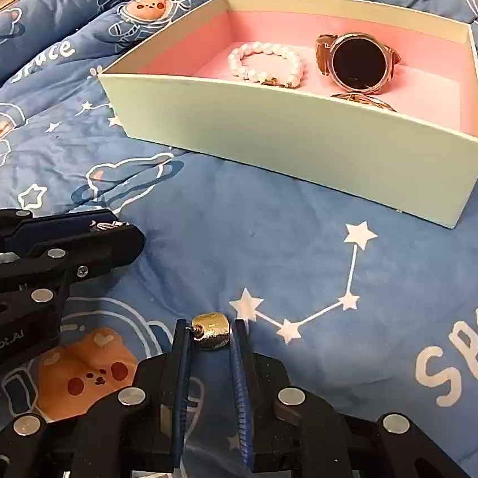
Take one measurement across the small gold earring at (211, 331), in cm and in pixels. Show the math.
True span: about 1.3 cm
Edges: (211, 313), (211, 349)
Span in the image = 349 - 313 = 36 px
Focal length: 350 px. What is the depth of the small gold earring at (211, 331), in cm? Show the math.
Distance from the camera = focal length * true span / span in the image = 350 * 1.3 / 36 = 12.6 cm
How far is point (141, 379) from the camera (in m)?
0.09
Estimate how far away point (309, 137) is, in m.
0.14
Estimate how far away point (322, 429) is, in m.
0.07
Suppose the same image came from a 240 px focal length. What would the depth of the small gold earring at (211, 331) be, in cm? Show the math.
Distance from the camera = focal length * true span / span in the image = 240 * 1.3 / 36 = 8.7 cm
